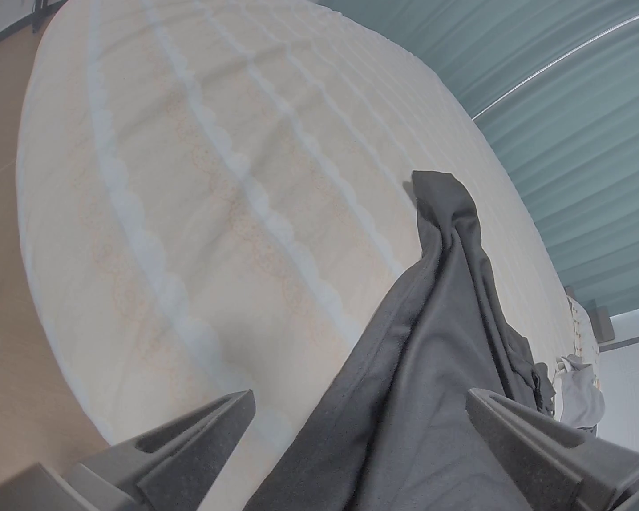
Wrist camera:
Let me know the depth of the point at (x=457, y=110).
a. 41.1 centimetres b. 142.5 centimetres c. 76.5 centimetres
c
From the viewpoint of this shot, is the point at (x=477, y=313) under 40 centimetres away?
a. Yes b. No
a
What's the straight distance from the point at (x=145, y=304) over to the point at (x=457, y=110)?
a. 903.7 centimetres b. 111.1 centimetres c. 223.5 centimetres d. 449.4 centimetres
b
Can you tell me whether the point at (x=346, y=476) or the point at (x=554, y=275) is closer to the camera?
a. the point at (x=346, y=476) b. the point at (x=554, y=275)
a
